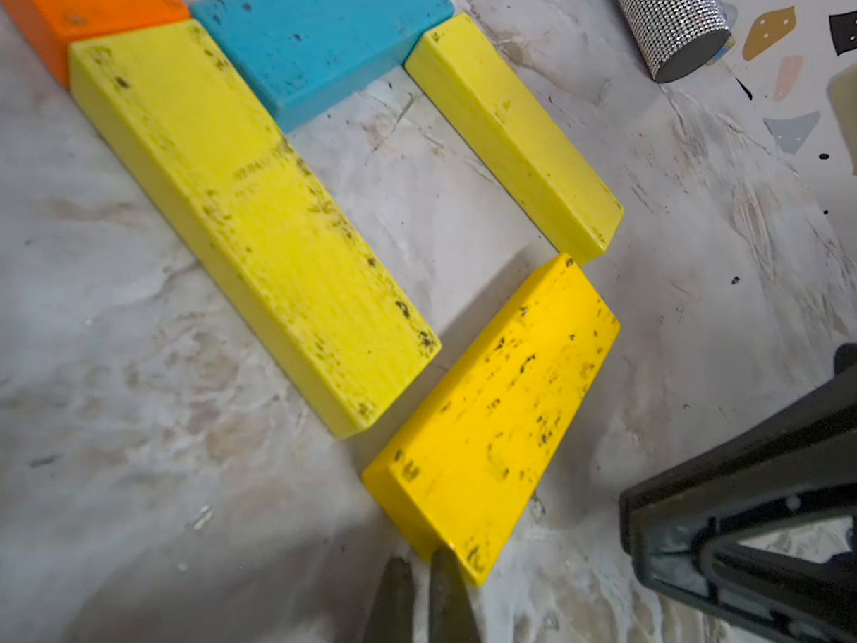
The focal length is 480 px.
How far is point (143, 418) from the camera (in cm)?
8.6
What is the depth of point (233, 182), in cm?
9.6
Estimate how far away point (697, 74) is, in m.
0.32
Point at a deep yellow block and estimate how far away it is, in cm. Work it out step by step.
Pixel: (496, 423)
Edges: (451, 370), (553, 456)
Apparent size = √((553 - 451)² + (456 - 370)²) = 133 px
Real size ≈ 3.2 cm
Distance = focal length · real size / apparent size = 480 · 3.2 / 133 = 11.5 cm
